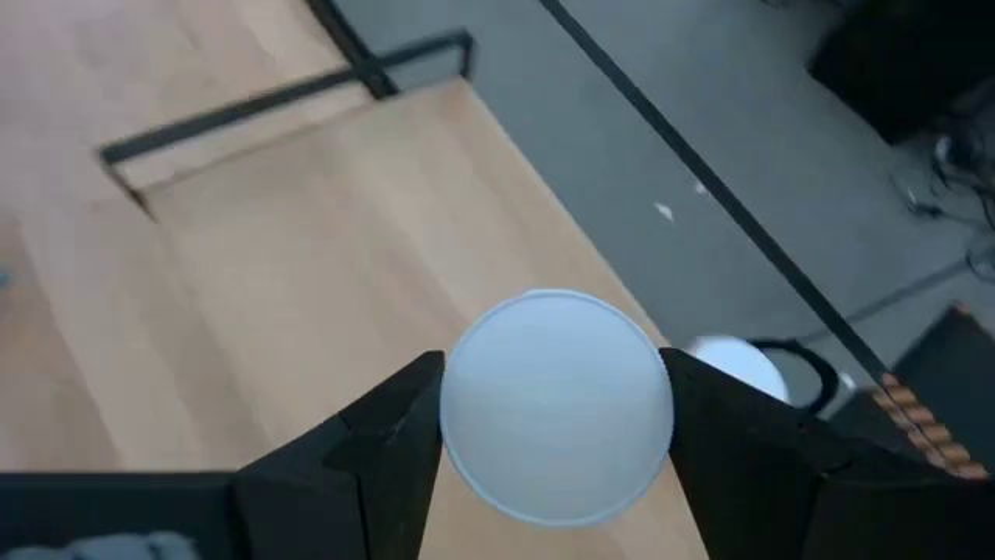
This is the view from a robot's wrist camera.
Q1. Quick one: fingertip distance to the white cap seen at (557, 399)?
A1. 1.4 cm.

